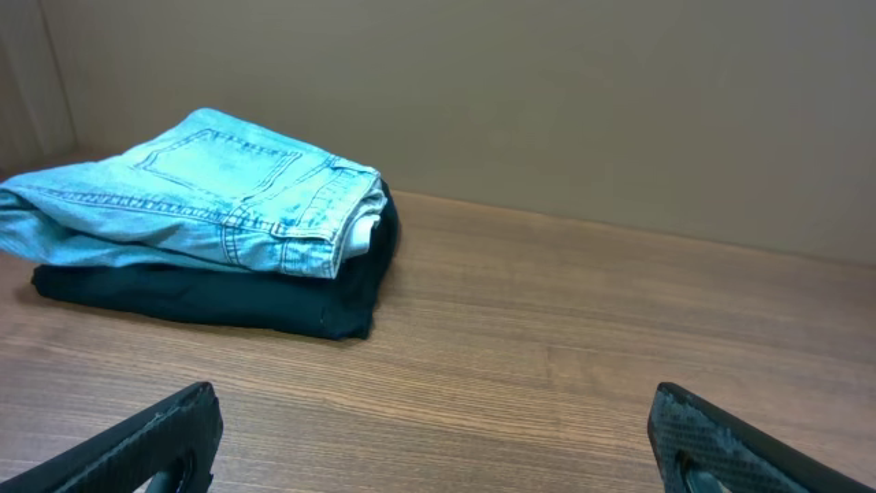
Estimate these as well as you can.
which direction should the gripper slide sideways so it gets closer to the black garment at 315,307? left
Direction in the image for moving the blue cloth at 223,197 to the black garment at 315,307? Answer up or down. down
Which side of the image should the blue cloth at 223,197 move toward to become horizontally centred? right
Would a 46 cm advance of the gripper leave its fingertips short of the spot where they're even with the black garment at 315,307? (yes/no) no
